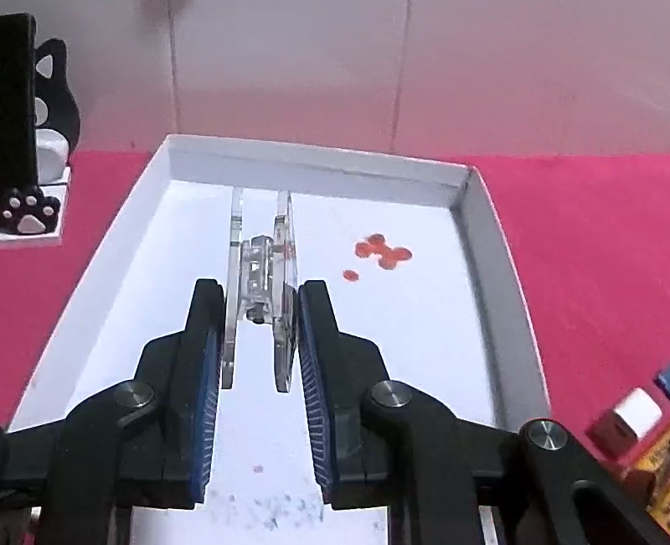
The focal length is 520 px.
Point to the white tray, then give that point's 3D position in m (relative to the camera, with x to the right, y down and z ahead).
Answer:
(501, 297), at (0.109, 0.019, 0.329)

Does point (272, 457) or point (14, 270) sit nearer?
point (272, 457)

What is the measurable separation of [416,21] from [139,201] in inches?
10.68

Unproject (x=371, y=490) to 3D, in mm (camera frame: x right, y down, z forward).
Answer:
(6, 34, 75)

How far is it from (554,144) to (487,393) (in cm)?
32.4

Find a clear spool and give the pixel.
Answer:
[263,281]

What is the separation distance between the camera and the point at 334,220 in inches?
15.77

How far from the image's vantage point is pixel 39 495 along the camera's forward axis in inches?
2.55

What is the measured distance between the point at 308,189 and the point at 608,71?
343 mm

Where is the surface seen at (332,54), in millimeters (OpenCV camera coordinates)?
(1, -181, 406)

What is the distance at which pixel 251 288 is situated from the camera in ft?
0.351

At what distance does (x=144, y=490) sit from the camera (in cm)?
7.0

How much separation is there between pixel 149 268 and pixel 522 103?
375 millimetres

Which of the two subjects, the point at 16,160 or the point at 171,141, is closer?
the point at 16,160

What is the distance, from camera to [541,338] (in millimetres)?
334

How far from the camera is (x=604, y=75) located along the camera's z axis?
0.461 meters

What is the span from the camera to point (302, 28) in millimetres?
387

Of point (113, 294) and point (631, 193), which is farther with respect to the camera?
point (631, 193)

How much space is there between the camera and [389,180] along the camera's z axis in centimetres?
41.4
